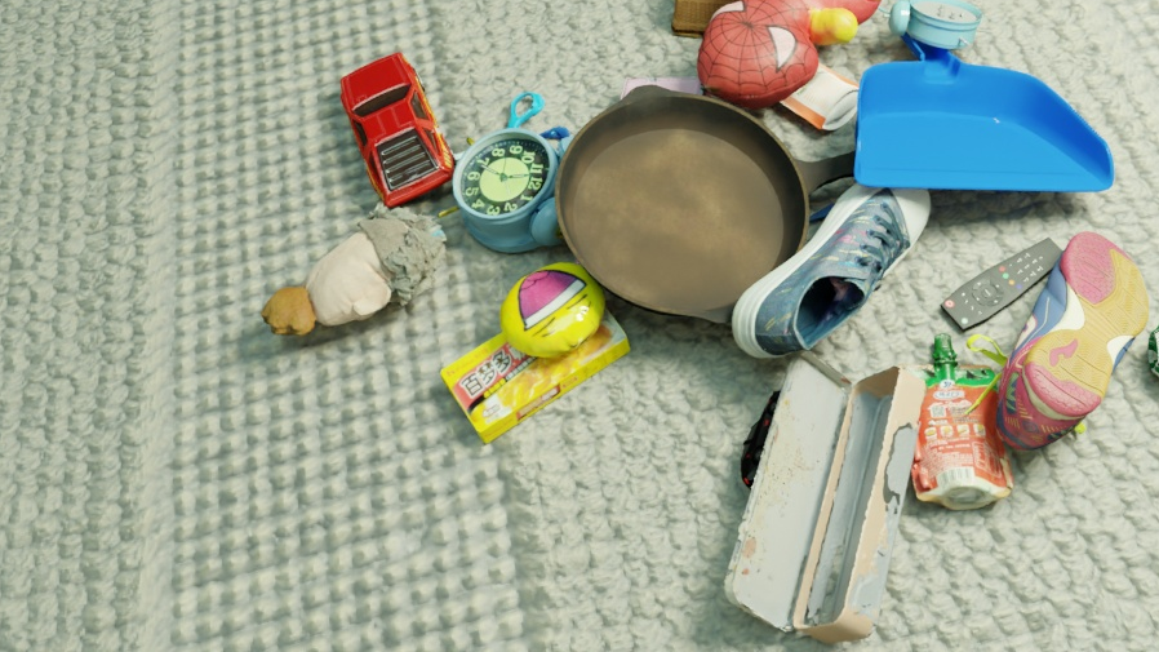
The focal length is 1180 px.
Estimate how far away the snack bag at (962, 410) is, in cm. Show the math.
Opposite edges: (948, 335), (923, 501)
Physical size ≈ 14.0 cm
Apparent size = √((948 − 923)² + (501 − 335)²) = 168 px
Distance = focal length × physical size ÷ apparent size = 1180 × 14.0 ÷ 168 = 98.3 cm
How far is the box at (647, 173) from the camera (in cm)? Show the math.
Opposite edges: (638, 86), (637, 277)
Physical size ≈ 18.4 cm
Apparent size = √((638 − 637)² + (277 − 86)²) = 191 px
Distance = focal length × physical size ÷ apparent size = 1180 × 18.4 ÷ 191 = 113.7 cm
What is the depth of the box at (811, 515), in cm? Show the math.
Opposite edges: (899, 366), (823, 642)
Physical size ≈ 22.4 cm
Apparent size = √((899 − 823)² + (642 − 366)²) = 286 px
Distance = focal length × physical size ÷ apparent size = 1180 × 22.4 ÷ 286 = 92.4 cm
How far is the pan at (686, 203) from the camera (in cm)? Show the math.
Opposite edges: (564, 155), (798, 250)
Physical size ≈ 23.2 cm
Apparent size = √((798 − 564)² + (250 − 155)²) = 253 px
Distance = focal length × physical size ÷ apparent size = 1180 × 23.2 ÷ 253 = 108.2 cm
